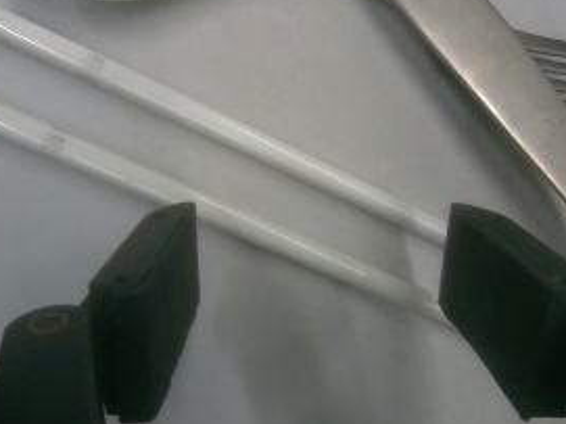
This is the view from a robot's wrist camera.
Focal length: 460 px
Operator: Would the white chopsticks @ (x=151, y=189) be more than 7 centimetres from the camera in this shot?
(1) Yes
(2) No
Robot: (1) Yes
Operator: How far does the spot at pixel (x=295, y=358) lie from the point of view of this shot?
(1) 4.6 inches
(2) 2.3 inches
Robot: (1) 4.6 inches
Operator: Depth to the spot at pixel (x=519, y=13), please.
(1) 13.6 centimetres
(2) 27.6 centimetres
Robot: (1) 13.6 centimetres
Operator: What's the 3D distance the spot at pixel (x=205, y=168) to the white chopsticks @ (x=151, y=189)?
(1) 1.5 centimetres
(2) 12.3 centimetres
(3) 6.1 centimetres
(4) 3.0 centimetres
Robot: (1) 1.5 centimetres
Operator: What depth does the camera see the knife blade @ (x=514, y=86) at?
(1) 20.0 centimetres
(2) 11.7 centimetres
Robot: (2) 11.7 centimetres
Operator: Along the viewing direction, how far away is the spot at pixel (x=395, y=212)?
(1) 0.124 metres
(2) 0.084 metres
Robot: (1) 0.124 metres
